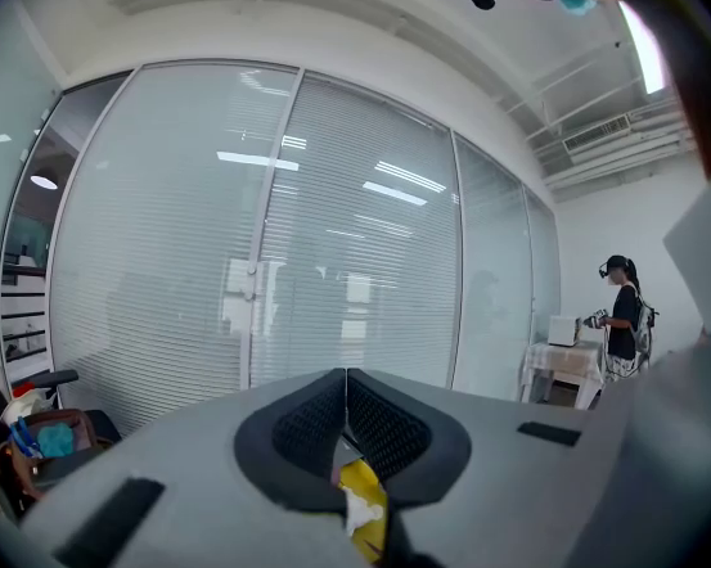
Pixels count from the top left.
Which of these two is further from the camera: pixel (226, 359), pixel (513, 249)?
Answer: Pixel (513, 249).
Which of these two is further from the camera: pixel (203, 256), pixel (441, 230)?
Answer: Pixel (441, 230).
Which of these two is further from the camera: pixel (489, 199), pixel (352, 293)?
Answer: Pixel (489, 199).
